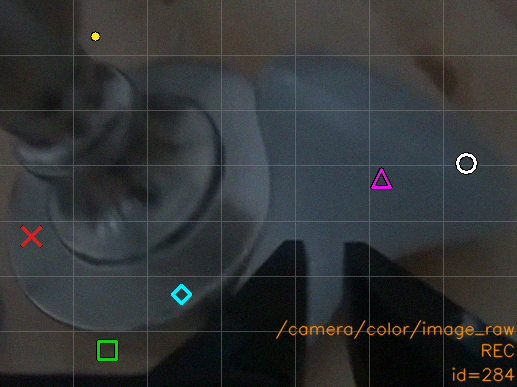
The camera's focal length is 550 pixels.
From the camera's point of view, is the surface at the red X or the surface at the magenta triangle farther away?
the surface at the red X
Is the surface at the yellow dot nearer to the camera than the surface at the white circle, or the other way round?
the surface at the white circle
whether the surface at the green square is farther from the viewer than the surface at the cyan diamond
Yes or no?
yes
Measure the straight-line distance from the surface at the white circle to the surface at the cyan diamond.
10.9 centimeters
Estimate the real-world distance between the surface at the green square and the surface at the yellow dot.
19.1 centimeters
